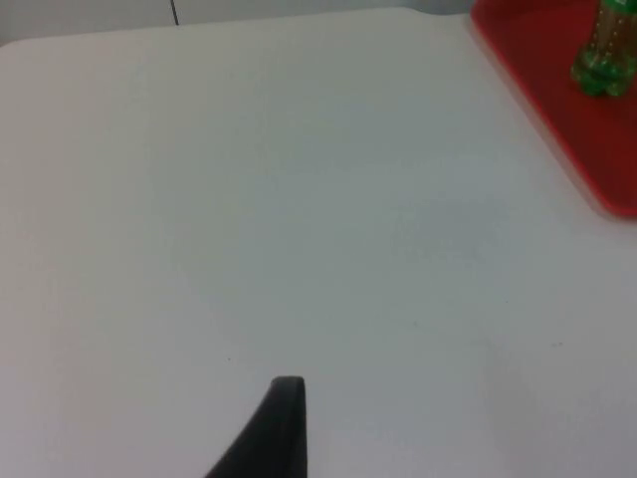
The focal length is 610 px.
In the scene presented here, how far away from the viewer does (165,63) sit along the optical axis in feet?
2.166

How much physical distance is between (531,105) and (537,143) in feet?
0.163

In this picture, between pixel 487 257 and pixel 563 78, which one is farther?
pixel 563 78

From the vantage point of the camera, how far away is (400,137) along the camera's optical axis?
579mm

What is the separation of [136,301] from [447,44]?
43.9 cm

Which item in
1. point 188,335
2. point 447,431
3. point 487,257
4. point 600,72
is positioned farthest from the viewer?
point 600,72

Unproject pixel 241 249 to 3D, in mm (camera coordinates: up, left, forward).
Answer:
(0, 66, 494)

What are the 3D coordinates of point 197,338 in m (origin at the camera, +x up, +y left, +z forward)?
(-0.064, 0.090, 0.442)

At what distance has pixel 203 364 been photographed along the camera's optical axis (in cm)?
42.9

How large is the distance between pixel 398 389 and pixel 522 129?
0.301 meters

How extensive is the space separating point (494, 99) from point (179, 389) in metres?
0.414

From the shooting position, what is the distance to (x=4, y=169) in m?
0.556

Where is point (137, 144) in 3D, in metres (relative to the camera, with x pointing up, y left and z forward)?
(0.099, 0.173, 0.576)

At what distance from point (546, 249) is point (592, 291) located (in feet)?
0.157

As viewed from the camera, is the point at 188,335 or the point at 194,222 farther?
the point at 194,222

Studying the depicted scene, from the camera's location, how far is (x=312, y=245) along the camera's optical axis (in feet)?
1.629

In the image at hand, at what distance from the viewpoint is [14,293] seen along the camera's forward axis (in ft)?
1.541

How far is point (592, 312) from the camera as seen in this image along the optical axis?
0.453 m

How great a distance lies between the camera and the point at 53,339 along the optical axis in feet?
1.455

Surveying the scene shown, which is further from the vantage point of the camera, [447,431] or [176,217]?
[176,217]

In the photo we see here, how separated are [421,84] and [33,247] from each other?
39.9 centimetres

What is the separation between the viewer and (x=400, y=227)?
50.7cm

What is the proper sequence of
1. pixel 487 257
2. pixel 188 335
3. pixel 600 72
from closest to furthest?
pixel 188 335 < pixel 487 257 < pixel 600 72
